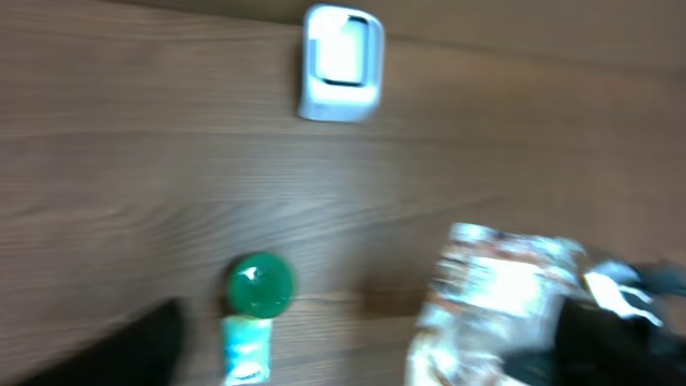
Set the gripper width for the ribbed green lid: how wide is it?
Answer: Roughly 6.7 cm
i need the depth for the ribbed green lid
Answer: Roughly 34.6 cm
